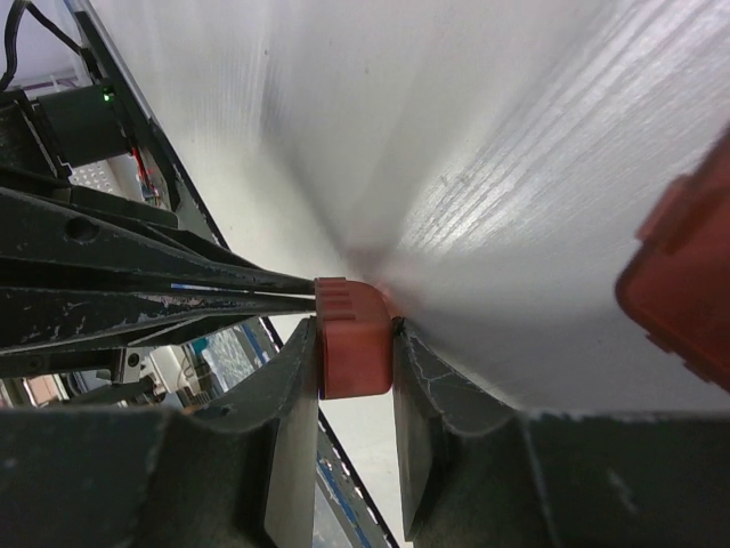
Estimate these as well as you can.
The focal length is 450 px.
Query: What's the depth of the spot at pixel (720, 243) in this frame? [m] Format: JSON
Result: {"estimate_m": 0.041}
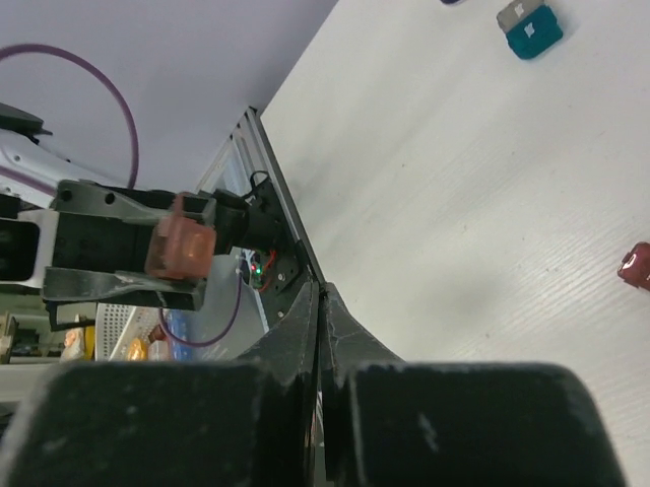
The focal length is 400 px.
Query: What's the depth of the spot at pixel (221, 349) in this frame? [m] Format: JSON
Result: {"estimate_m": 0.678}
